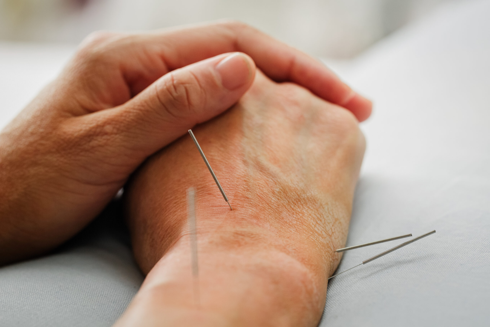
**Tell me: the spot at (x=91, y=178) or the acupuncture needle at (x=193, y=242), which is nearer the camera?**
The acupuncture needle at (x=193, y=242).

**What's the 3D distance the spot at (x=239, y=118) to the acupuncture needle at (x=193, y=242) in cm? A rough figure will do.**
About 6 centimetres.

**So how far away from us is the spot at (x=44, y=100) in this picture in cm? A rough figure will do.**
About 19 centimetres.

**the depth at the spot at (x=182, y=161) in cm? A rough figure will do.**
About 17 centimetres.

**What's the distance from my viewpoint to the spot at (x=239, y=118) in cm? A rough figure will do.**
About 19 centimetres.

